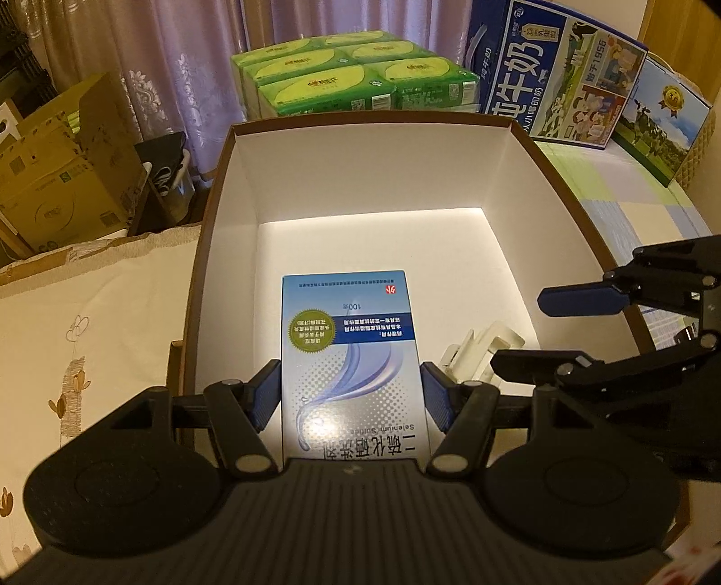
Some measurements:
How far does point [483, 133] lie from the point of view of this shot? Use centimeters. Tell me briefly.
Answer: 26.1 centimeters, roughly.
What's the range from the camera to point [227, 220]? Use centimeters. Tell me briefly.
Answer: Approximately 21.6 centimeters.
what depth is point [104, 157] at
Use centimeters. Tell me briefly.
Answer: Around 64.6 centimeters.
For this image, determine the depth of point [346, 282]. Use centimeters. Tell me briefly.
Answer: Roughly 16.6 centimeters from the viewpoint.
